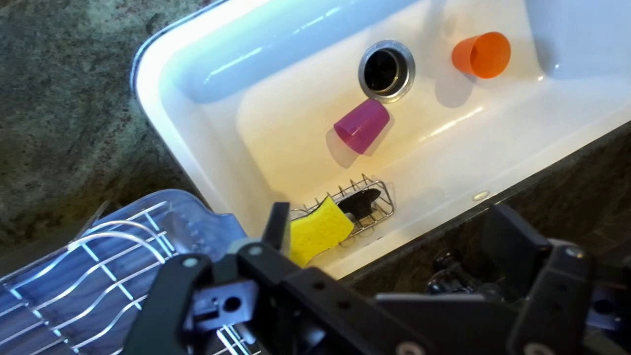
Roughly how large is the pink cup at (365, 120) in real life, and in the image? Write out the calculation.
Actual size ≈ 9.2 cm
Edges: (344, 142), (382, 105)
Size in the image = √((382 - 344)² + (142 - 105)²) = 53 px
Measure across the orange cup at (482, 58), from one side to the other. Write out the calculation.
Actual size ≈ 7.3 cm
Edges: (476, 36), (488, 78)
Size in the image = √((488 - 476)² + (78 - 36)²) = 44 px
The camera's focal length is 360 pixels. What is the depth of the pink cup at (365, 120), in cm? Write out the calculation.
Depth = focal length × actual size / size in the image = 360 × 9.2 / 53 = 62.5 cm
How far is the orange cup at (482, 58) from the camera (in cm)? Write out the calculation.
Depth = focal length × actual size / size in the image = 360 × 7.3 / 44 = 59.7 cm
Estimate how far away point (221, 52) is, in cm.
54.9
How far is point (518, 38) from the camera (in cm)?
68.1
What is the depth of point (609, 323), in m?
0.114
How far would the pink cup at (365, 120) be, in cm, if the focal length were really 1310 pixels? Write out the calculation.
Depth = focal length × actual size / size in the image = 1310 × 9.2 / 53 = 227.4 cm
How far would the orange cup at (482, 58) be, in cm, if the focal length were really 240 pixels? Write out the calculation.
Depth = focal length × actual size / size in the image = 240 × 7.3 / 44 = 39.8 cm
